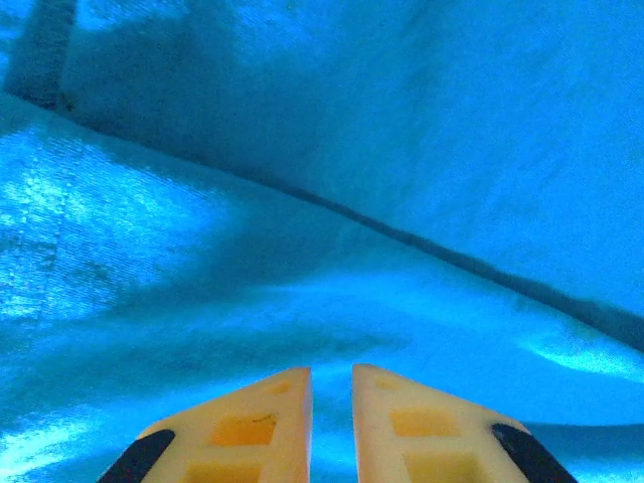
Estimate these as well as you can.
What's the 3D distance the surface at <579, 116> to the surface at <252, 117>? Use a full sentence.
Answer: Measured point to point, the surface at <579, 116> and the surface at <252, 117> are 0.104 meters apart.
In this picture, how far from the camera is the surface at <579, 116>? Use a full sentence.
Answer: Measured from the camera, the surface at <579, 116> is 0.124 meters away.
Looking at this photo, what's the depth of the surface at <252, 117>? Use a full sentence.
Answer: The surface at <252, 117> has a depth from the camera of 0.095 meters.
